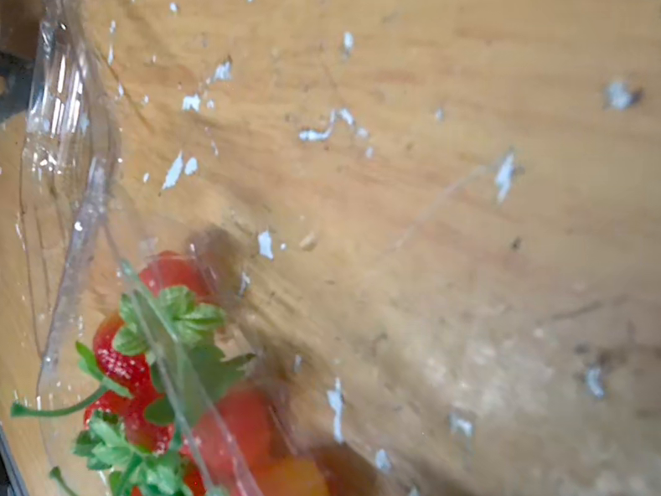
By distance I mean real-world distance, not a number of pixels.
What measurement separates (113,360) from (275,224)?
0.168 ft

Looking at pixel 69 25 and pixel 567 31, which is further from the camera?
pixel 69 25

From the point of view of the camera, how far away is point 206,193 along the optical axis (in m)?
0.142

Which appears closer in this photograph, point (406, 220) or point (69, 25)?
point (406, 220)

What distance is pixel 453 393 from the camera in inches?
3.69

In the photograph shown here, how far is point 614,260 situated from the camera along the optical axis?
0.077 m

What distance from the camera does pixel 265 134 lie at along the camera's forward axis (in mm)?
123

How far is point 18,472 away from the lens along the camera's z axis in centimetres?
32.6

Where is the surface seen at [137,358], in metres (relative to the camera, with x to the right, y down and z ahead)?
(-0.046, 0.024, 0.126)

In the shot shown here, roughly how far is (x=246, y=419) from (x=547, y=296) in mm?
62

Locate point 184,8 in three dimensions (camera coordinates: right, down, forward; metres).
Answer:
(-0.038, -0.057, 0.144)

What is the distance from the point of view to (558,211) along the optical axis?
82 mm

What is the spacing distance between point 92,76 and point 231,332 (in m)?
0.113

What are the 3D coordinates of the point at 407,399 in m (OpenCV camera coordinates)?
(0.012, 0.024, 0.100)

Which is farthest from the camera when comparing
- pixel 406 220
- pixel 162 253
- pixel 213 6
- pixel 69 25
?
pixel 69 25

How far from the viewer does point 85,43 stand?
194 millimetres

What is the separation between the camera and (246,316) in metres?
0.133

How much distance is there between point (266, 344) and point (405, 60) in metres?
0.063

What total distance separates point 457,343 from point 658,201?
0.104 feet

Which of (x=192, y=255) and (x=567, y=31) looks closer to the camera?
(x=567, y=31)

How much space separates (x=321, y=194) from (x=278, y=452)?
4.9 cm

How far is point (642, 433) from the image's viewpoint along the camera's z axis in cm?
7.6

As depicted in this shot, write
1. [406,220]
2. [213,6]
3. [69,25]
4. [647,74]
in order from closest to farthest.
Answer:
[647,74]
[406,220]
[213,6]
[69,25]
